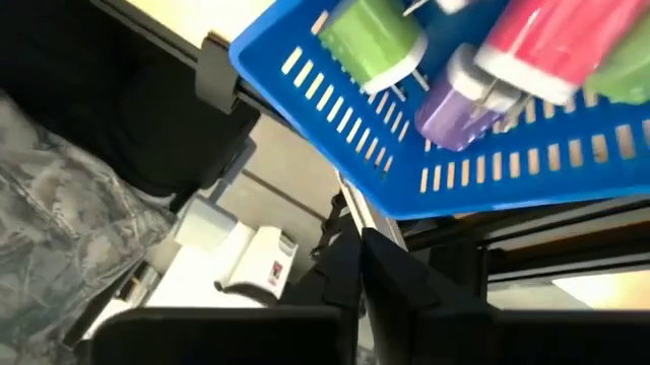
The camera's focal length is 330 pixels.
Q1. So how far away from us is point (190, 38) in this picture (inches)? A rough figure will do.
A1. The depth is 8 in.

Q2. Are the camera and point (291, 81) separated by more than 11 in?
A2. nope

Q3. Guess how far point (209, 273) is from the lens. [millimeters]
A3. About 1566 mm from the camera.

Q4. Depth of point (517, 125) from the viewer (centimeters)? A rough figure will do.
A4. I'd say 14 cm.

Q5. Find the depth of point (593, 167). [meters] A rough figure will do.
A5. Maybe 0.11 m.

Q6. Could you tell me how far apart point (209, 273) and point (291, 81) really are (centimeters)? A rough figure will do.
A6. Roughly 161 cm.

